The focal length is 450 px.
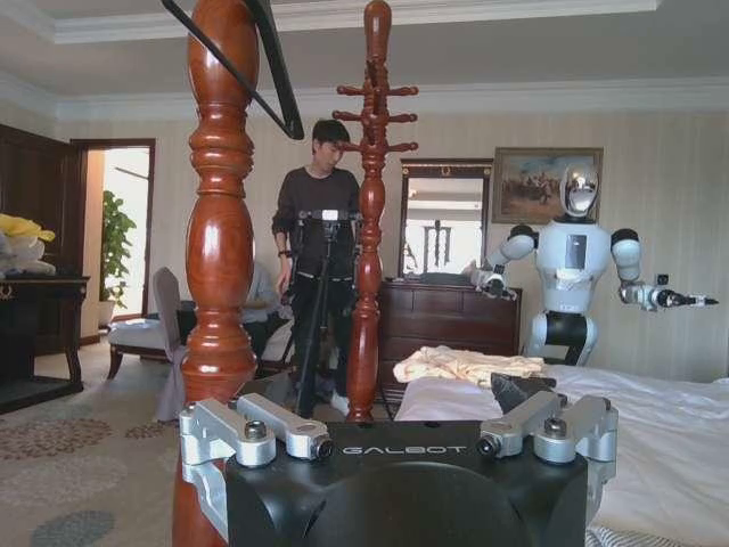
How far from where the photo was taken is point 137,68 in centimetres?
364.7

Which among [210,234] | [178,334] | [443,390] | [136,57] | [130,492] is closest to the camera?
[210,234]

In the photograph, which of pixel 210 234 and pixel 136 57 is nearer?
pixel 210 234

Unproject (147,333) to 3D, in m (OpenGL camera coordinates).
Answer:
(-1.671, -0.406, -3.403)

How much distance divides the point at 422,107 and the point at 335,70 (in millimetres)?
781

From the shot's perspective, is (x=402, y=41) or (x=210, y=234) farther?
(x=402, y=41)

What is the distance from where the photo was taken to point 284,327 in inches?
135.85

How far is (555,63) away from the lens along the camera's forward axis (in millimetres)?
3216

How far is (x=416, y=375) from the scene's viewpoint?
1461 millimetres

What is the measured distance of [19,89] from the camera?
4.02 meters

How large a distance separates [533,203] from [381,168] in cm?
253.3

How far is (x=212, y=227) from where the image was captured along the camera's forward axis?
513 millimetres

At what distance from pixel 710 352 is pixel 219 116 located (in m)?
4.01

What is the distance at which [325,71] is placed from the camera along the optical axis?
3544 mm

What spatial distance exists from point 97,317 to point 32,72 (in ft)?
7.88

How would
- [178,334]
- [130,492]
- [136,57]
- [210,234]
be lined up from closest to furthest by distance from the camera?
1. [210,234]
2. [130,492]
3. [178,334]
4. [136,57]

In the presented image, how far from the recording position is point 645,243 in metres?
3.45

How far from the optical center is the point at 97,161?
15.033 feet

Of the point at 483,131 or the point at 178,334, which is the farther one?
the point at 483,131

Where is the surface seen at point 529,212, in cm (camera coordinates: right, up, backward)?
(129.7, 54.0, -359.0)

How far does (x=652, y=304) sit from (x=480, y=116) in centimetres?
243.8

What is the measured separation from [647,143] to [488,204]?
4.201 ft

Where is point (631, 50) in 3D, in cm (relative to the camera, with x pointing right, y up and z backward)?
(177.6, 154.0, -299.1)
